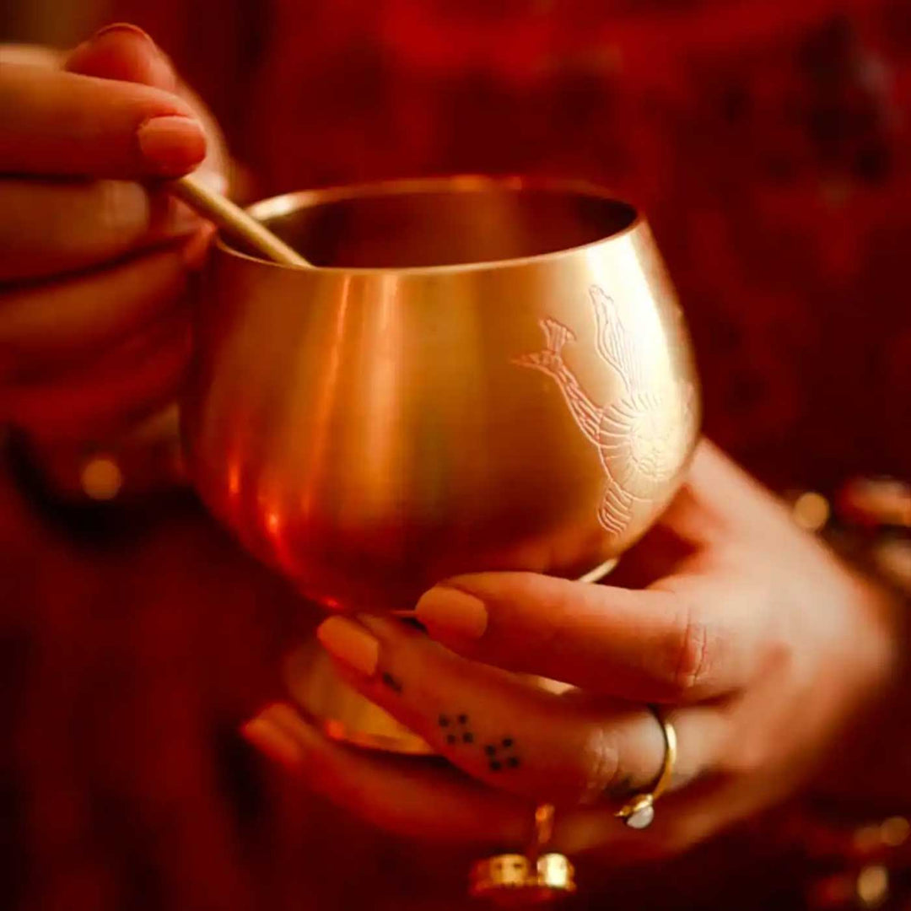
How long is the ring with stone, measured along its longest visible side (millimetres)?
21 mm
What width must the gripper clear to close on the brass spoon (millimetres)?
5 mm
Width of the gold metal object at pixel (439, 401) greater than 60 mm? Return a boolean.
True
